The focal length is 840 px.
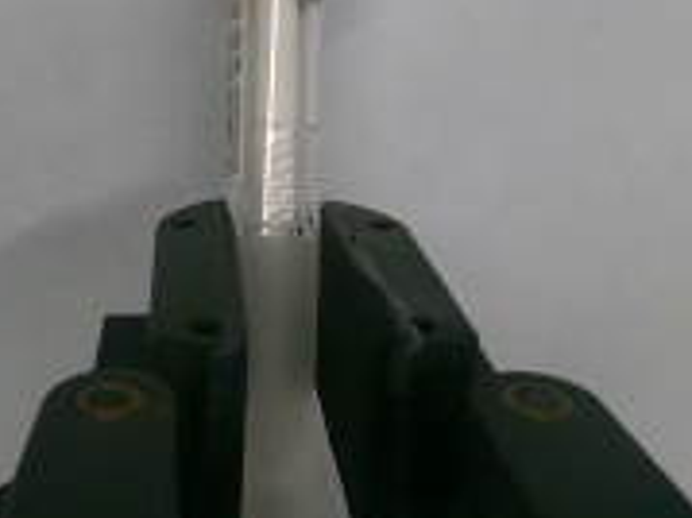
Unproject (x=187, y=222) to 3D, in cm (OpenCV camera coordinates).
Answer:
(-1.9, -0.4, 9.6)

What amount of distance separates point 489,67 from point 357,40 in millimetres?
21

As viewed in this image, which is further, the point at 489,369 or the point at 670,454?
the point at 670,454

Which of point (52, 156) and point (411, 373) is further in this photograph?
point (52, 156)

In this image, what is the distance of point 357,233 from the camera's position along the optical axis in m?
0.095

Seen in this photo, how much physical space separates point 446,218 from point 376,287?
47 mm

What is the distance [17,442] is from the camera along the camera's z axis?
11.5 centimetres

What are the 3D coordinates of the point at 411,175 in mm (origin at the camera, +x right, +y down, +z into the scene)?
(9, -12, 129)

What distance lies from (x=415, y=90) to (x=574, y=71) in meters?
0.025

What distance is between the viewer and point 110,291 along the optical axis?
0.118 m

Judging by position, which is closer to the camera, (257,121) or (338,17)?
(257,121)

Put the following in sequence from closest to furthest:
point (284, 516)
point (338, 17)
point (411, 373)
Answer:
point (411, 373) < point (284, 516) < point (338, 17)

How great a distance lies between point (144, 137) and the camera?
0.120 metres

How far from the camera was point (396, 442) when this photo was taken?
0.081 meters

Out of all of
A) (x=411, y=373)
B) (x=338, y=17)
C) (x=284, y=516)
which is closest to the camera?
(x=411, y=373)

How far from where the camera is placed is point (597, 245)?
0.444 feet

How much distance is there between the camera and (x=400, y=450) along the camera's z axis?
0.266 feet

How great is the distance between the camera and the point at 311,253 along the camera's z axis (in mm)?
98

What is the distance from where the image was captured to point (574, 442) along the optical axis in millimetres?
74

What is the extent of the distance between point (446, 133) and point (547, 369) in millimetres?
39

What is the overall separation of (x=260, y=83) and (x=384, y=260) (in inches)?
0.96

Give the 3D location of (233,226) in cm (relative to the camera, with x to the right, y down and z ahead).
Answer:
(-1.3, -0.4, 9.7)
